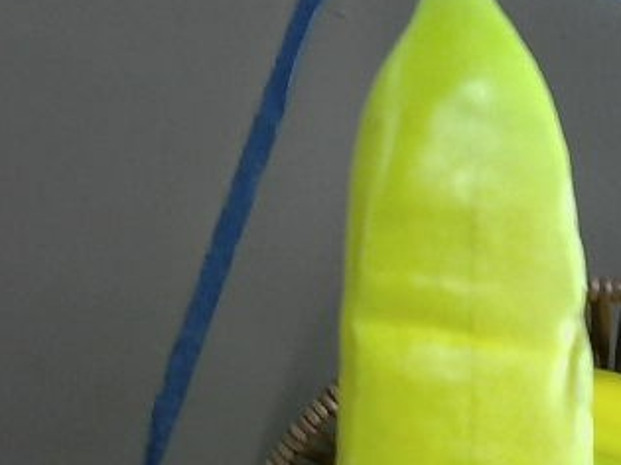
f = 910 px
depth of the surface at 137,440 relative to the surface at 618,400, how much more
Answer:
Taking the surface at 618,400 as the reference, the surface at 137,440 is farther away by 79 millimetres.
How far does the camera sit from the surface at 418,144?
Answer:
The camera's distance to the surface at 418,144 comes out to 116 millimetres.
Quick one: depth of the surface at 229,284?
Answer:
In this image, the depth of the surface at 229,284 is roughly 323 millimetres.
